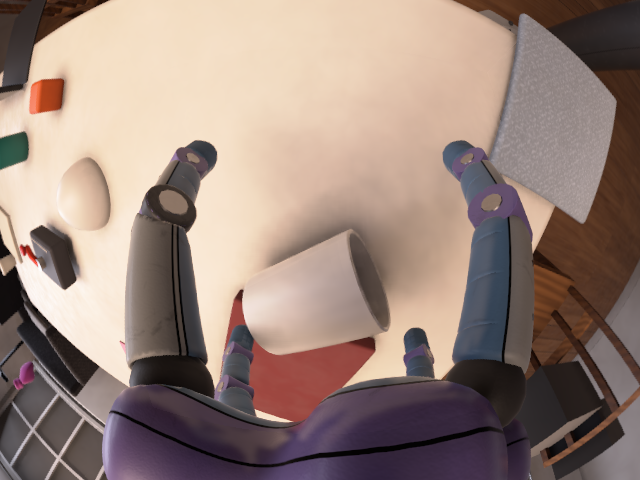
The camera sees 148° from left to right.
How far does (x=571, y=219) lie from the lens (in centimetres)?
84.3

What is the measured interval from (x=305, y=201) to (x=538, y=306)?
2.875ft

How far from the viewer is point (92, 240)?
0.298 meters

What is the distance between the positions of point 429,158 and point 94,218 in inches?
16.47

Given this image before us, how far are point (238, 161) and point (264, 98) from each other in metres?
0.065

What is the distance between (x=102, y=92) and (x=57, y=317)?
913 millimetres

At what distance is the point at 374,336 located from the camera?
29.2 centimetres

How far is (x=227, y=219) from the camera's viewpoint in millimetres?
248

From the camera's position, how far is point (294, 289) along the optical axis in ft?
0.600

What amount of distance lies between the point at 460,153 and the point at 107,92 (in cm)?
38.6

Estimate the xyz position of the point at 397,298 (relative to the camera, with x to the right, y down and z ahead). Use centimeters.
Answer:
(8.7, 6.6, 26.3)

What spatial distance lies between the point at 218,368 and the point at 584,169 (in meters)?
0.612

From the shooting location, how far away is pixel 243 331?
0.199 meters

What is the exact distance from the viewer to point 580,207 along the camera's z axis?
0.171 meters

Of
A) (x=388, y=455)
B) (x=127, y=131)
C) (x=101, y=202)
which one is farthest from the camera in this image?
(x=101, y=202)

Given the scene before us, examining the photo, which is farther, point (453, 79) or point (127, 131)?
point (127, 131)

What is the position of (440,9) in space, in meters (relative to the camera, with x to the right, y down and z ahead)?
(0.108, -0.206, 0.133)

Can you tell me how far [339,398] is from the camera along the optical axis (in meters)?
0.031

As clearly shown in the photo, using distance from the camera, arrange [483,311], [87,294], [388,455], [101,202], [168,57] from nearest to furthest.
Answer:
1. [388,455]
2. [483,311]
3. [168,57]
4. [101,202]
5. [87,294]

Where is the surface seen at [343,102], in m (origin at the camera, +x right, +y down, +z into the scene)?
(0.020, -0.117, 0.187)

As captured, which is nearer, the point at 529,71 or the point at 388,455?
the point at 388,455

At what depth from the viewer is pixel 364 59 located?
16.8 centimetres
